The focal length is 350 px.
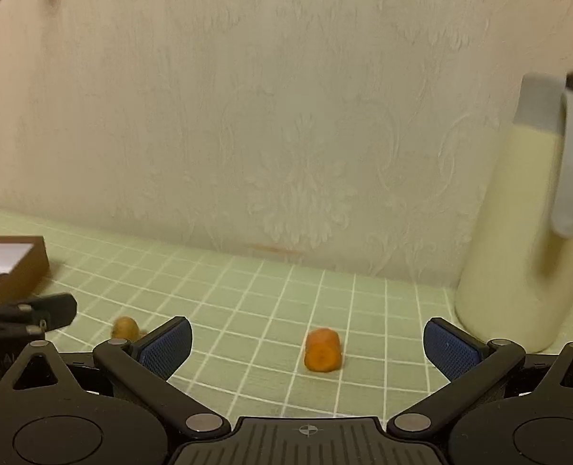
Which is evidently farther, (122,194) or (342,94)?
(122,194)

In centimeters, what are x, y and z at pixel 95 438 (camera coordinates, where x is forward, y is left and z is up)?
(4.8, 3.4, -3.6)

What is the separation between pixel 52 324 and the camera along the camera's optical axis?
15.1cm

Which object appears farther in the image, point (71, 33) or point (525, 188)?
point (71, 33)

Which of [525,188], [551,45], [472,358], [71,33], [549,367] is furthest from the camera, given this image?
[71,33]

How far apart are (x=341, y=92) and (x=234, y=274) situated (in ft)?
0.803

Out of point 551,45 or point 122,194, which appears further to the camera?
point 122,194

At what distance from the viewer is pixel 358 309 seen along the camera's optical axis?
0.367 meters

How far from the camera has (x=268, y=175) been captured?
437mm

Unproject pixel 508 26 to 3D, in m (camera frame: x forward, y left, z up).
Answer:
(0.297, -0.249, 0.239)

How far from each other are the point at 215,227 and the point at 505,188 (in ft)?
1.182

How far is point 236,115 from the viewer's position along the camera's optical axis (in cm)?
41.7

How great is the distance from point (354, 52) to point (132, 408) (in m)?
0.395

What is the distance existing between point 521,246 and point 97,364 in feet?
1.033

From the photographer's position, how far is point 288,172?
43.0 cm

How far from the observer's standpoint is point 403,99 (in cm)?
36.5

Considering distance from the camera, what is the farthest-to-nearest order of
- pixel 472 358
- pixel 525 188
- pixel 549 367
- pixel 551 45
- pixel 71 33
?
pixel 71 33 → pixel 551 45 → pixel 525 188 → pixel 472 358 → pixel 549 367

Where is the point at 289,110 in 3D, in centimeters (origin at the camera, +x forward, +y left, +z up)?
(40.1, -0.2, 14.3)

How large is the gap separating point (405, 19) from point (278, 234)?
30.9 cm

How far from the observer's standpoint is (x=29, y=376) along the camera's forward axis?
0.066 metres

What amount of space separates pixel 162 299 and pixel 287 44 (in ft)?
1.040

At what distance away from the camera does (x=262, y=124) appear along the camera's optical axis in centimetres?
41.5

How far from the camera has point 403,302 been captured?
380mm
